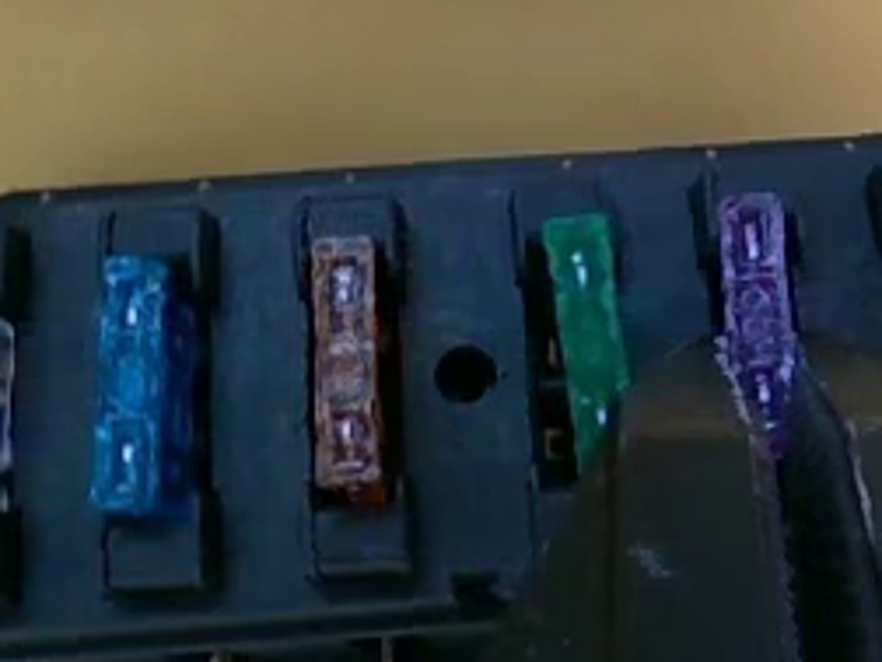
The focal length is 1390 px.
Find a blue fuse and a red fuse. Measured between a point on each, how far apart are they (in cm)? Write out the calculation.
Blue fuse: at (141, 425), depth ~ 11.0 cm
Red fuse: at (344, 260), depth ~ 11.7 cm
Gap across the image ~ 2.0 cm
Depth gap = 11.7 - 11.0 = 0.7 cm
Distance = sqrt(gap across the image**2 + depth gap**2) = sqrt(2.0**2 + 0.7**2) = 2.1 cm
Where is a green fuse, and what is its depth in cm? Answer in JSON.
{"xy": [579, 243], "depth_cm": 11.6}
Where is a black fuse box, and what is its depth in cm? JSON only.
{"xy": [274, 604], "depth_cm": 11.1}
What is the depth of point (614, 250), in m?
0.117
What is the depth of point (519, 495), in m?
0.115
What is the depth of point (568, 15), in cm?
14.7
